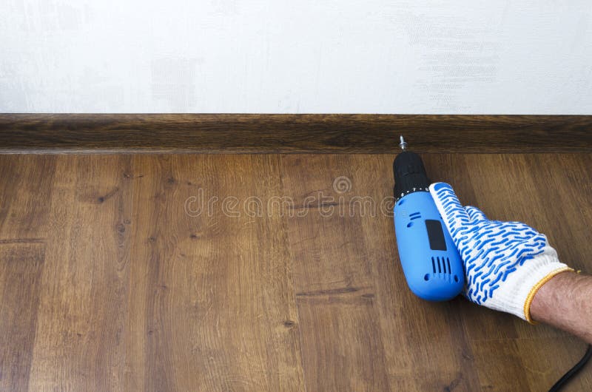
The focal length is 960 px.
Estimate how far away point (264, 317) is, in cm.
117.6
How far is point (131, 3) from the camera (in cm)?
114.8
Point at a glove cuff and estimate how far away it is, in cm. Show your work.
Pixel: (527, 284)
Edge pixels: (499, 310), (556, 254)
Span in pixels = √((556 − 499)² + (310 − 254)²) = 80 px
Real span ≈ 9.5 cm
Distance from the camera = focal length × real span / span in pixels = 960 × 9.5 / 80 = 114.0 cm
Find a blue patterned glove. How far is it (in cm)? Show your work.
Pixel: (496, 255)
Edge pixels: (430, 187), (535, 292)
Span in pixels = √((535 − 430)² + (292 − 187)²) = 148 px
Real span ≈ 17.9 cm
Distance from the camera = focal length × real span / span in pixels = 960 × 17.9 / 148 = 116.1 cm
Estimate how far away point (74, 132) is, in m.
1.28
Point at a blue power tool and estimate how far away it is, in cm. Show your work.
Pixel: (422, 234)
Edge pixels: (402, 136), (442, 300)
Span in pixels = √((442 − 402)² + (300 − 136)²) = 169 px
Real span ≈ 21.1 cm
Distance from the camera = focal length × real span / span in pixels = 960 × 21.1 / 169 = 119.9 cm
